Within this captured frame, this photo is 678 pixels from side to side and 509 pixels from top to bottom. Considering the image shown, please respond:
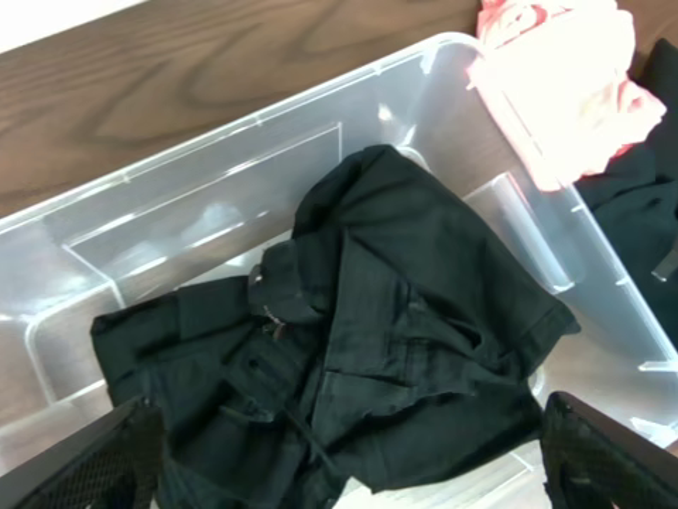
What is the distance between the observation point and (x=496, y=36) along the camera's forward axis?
1.340 feet

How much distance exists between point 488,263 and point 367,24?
27.1 centimetres

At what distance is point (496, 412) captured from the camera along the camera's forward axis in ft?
1.002

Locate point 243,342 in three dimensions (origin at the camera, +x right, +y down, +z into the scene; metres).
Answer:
(-0.065, 0.061, 0.316)

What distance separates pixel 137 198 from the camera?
0.894ft

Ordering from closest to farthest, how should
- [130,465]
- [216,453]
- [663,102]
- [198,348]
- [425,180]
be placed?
1. [130,465]
2. [216,453]
3. [198,348]
4. [425,180]
5. [663,102]

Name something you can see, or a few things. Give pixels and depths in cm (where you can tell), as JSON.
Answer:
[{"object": "black garment", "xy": [367, 340], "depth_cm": 29.8}, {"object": "clear container", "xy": [182, 161]}, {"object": "pink cloth", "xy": [565, 71], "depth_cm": 39.3}]

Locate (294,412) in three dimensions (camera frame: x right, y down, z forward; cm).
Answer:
(-2.9, 10.1, 29.4)

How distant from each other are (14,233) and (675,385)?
1.245 ft

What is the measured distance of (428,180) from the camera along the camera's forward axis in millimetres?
346

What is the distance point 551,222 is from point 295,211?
0.604ft

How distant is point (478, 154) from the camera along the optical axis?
329mm

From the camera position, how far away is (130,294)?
35.9cm

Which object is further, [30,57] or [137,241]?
[30,57]

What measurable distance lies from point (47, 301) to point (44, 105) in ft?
0.585

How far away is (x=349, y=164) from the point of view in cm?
36.8

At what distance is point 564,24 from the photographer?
0.400 metres

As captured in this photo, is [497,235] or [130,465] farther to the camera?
[497,235]
